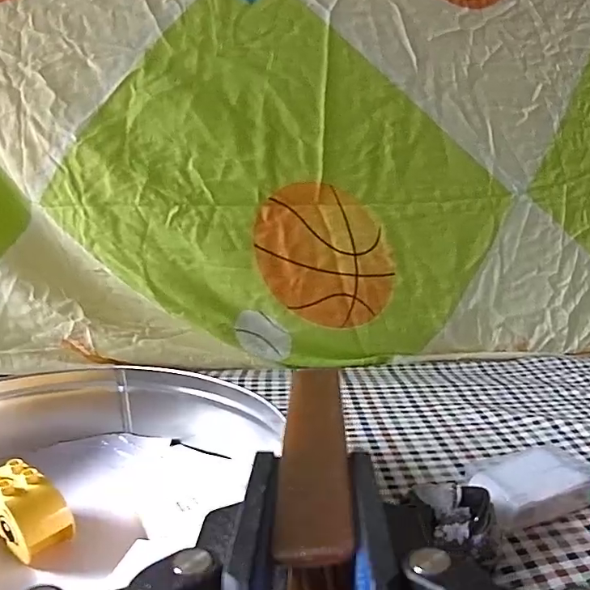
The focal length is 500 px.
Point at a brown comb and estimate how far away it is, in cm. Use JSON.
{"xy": [316, 460], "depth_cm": 11.6}
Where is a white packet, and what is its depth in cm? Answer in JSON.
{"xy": [535, 478], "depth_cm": 27.7}
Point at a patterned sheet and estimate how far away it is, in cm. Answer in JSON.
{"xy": [244, 112], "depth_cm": 46.6}
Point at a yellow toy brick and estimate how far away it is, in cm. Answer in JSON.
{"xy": [22, 508], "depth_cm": 19.9}
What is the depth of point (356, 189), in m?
0.507
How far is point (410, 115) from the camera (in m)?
0.496
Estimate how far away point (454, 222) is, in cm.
53.5
